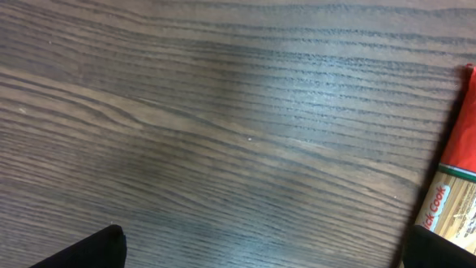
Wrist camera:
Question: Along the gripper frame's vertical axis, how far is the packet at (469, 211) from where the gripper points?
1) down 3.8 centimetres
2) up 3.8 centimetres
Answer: 1

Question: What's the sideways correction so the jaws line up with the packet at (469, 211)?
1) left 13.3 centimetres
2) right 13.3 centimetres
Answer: 2

